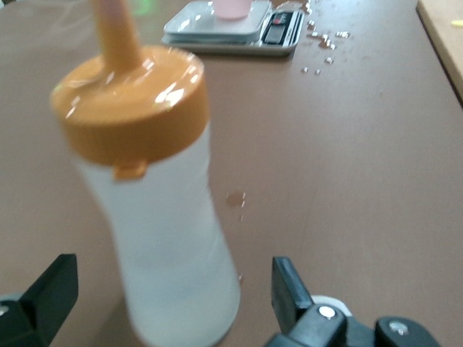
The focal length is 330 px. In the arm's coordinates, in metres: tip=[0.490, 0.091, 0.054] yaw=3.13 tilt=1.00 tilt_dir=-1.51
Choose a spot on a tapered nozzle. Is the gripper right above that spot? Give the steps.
Tapered nozzle: at (107, 0)
Where the gripper would land: (177, 263)
Offset right in the picture ≈ 0.004 m
Offset up in the picture ≈ -0.005 m (measured parallel to the ground, though from here the point appears above the landing spot)
Picture right, in the arm's axes = (cos(yaw), sin(yaw)) = (cos(3.13), sin(3.13)) = (-1.000, 0.012)
Picture up, in the arm's axes = (-sin(yaw), cos(yaw)) = (-0.012, -1.000)
Move = offset right × picture right + offset up × picture up = 0.004 × (-1.000, 0.012) + (-0.005) × (-0.012, -1.000) = (-0.004, 0.005) m
Target = tip + move = (0.490, 0.091) + (-0.004, 0.005) = (0.486, 0.096) m
Length of the move = √((-0.004)² + 0.005²) = 0.006 m
Lined up (within 0.02 m)? 0.006 < 0.02, so yes
